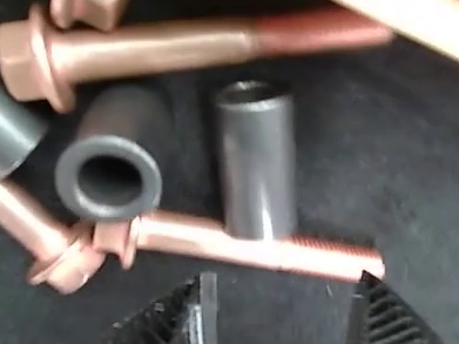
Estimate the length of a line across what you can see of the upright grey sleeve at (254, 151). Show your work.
Real size: about 4.2 cm
Opposite edges: (252, 80), (258, 238)
Apparent size = sqrt((258 - 252)^2 + (238 - 80)^2) = 158 px
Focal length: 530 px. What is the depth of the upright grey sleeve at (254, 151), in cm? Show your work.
Depth = focal length * real size / apparent size = 530 * 4.2 / 158 = 14.1 cm
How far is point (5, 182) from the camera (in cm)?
14.8
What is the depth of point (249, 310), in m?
0.16
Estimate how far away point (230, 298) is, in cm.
15.9
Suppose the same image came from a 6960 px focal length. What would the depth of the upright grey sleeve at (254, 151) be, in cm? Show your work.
Depth = focal length * real size / apparent size = 6960 * 4.2 / 158 = 185.0 cm
